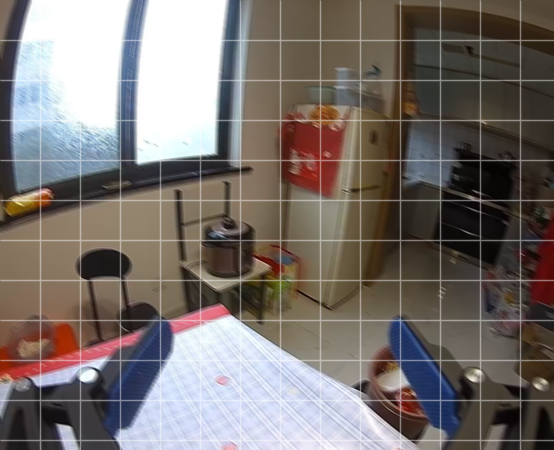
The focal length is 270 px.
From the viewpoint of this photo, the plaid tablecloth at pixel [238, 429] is 38 cm away.
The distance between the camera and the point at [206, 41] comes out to 139 cm.
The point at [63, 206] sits 96 cm from the camera.
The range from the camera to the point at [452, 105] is 265 cm.
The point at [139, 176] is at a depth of 133 cm.
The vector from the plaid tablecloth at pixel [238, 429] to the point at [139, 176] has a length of 133 cm.
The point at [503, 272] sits 196 cm from the camera.
